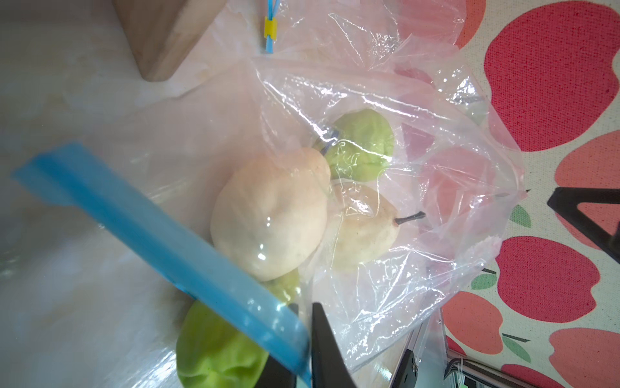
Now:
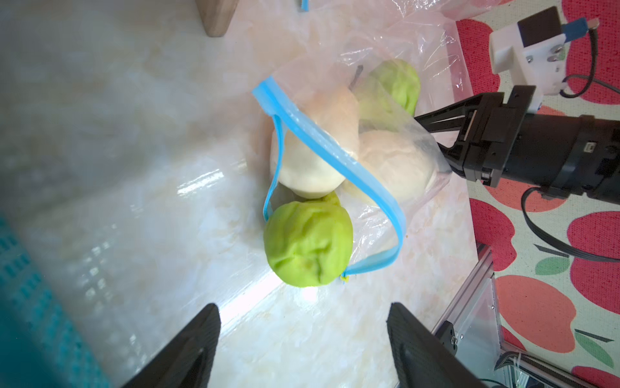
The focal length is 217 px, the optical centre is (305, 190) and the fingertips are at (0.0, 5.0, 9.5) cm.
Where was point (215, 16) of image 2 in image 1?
[161, 55]
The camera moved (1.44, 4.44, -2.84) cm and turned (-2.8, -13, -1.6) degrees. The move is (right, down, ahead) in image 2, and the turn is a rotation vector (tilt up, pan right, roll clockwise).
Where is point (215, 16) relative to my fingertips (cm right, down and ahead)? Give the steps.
Match in image 1: (161, 55)
Lens distortion: small, but non-square pixels can throw off triangulation
Depth by eye ≈ 15.0 cm
Right of the camera ≈ -6.3 cm
Down from the camera ≈ -11.3 cm
From the fingertips = (right, down, depth) − fingertips = (-6.3, -11.3, 15.0) − (0.0, 5.0, 9.5) = (-6.3, -16.3, 5.5) cm
Is that point where the fingertips would close? no
